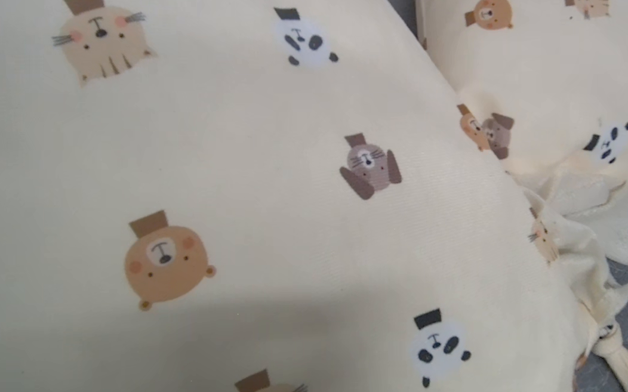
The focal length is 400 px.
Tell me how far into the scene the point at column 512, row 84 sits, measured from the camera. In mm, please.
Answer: approximately 238 millimeters
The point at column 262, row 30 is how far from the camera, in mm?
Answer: approximately 194 millimeters
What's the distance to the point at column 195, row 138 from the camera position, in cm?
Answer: approximately 17.1 centimeters
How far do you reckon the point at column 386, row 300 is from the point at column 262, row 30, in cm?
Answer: approximately 12.9 centimeters
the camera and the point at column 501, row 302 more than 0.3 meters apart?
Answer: no
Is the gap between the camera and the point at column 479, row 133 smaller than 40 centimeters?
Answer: yes
